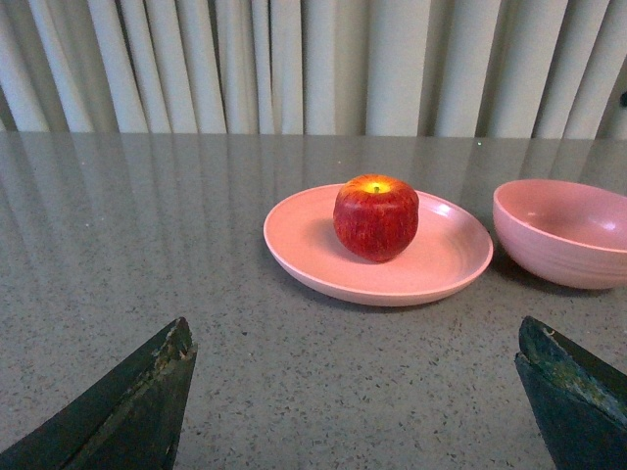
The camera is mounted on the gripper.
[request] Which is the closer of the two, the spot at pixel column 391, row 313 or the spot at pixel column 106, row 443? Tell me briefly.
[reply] The spot at pixel column 106, row 443 is in front.
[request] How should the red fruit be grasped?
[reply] Gently, around its sides.
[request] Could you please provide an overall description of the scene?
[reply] A grey speckled surface holds a pink dish with a red, apple-like fruit on it, and a pink bowl stands to the right. A pale, vertically pleated backdrop lies behind the surface. Two dark gripper fingers are visible in the lower corners.
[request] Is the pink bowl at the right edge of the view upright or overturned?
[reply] Upright.
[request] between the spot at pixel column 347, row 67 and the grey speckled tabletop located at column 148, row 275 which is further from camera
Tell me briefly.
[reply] Looks like the spot at pixel column 347, row 67.
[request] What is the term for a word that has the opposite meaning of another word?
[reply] Such a word is called an antonym.
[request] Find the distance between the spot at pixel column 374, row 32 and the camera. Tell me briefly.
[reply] 64.6 cm, roughly.
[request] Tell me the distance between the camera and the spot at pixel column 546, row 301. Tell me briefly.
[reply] Around 29.9 cm.
